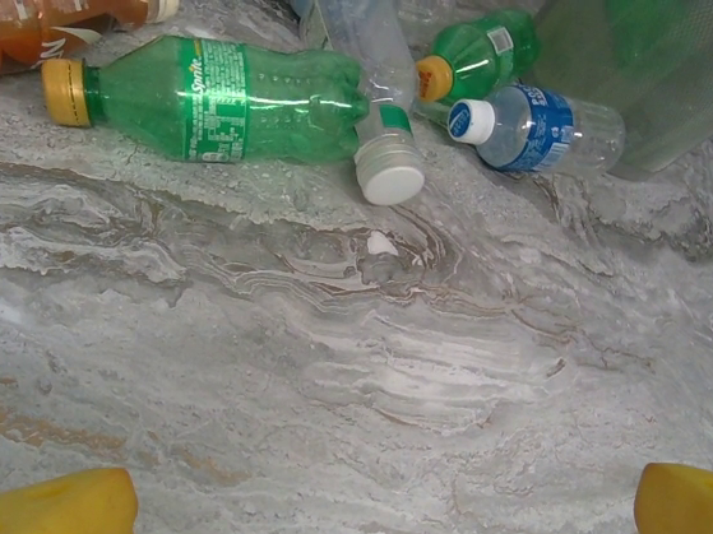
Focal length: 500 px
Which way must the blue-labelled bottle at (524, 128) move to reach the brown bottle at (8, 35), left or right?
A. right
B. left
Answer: B. left
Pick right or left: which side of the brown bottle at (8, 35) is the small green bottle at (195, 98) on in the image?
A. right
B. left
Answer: A. right
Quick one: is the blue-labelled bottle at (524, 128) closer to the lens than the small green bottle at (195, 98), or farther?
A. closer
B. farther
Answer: B. farther
